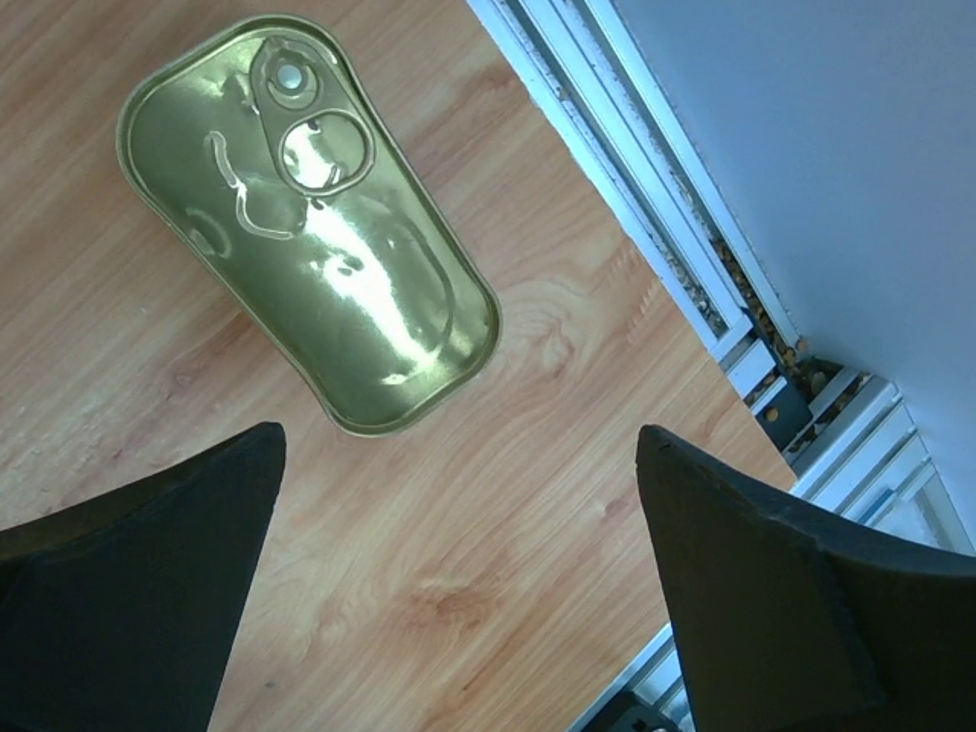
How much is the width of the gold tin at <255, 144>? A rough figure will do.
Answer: 53 millimeters.
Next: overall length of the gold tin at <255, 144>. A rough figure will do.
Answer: 100 millimeters.
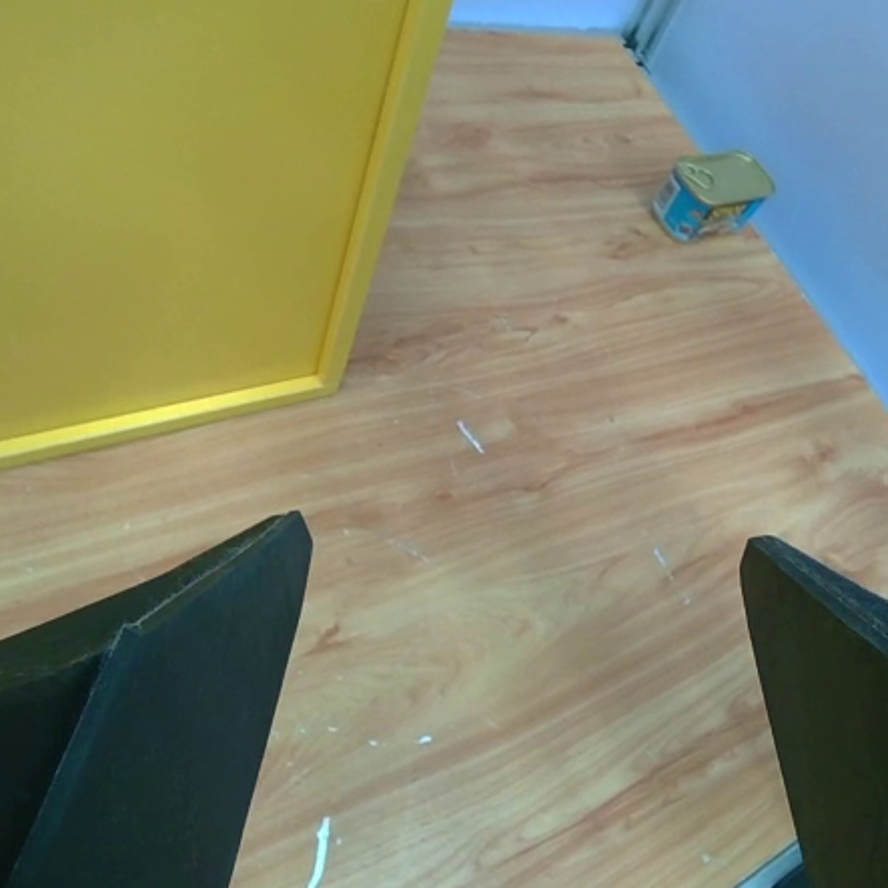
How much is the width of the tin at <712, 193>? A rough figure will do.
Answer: 64 millimeters.
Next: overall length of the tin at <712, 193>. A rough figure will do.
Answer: 112 millimeters.
